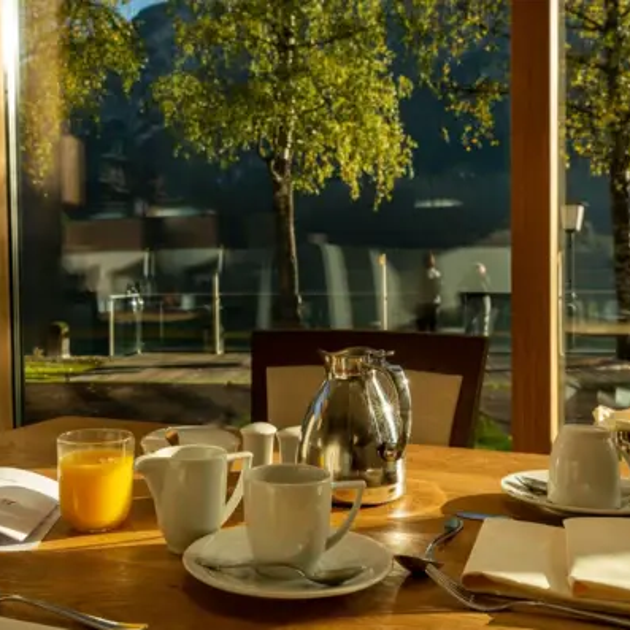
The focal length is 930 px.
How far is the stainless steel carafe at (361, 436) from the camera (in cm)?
123.4
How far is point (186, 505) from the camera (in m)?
1.017
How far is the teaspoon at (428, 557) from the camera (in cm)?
95.1
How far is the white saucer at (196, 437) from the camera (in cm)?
142.1
